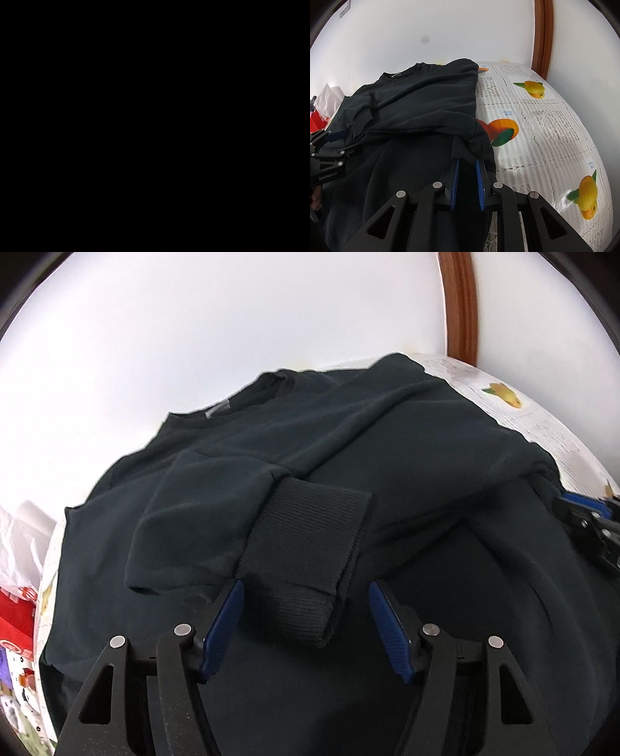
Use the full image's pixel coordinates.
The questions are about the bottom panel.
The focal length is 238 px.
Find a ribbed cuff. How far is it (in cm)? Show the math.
Position in the image: (306, 547)
Opposite edges: (246, 543), (353, 573)
Apparent span = sqrt((353 - 246)^2 + (573 - 543)^2) = 111 px
Real span: about 6.0 cm
Distance from the camera = focal length * real span / apparent span = 238 * 6.0 / 111 = 12.9 cm
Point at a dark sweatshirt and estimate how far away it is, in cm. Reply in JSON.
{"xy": [348, 437], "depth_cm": 17.3}
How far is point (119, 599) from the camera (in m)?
0.13
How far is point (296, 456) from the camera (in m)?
0.17
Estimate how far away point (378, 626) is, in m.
0.09
